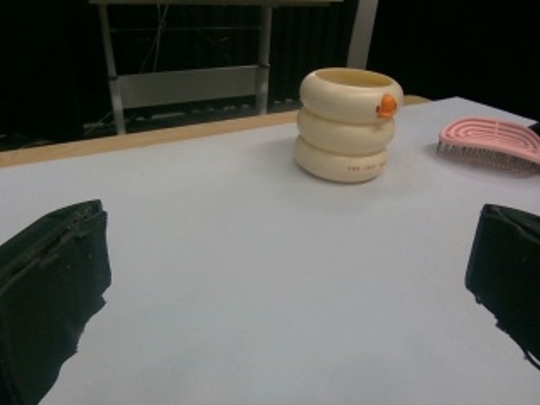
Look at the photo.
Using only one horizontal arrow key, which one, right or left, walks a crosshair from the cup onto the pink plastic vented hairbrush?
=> right
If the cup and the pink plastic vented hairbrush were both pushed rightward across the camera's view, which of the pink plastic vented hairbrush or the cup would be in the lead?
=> the pink plastic vented hairbrush
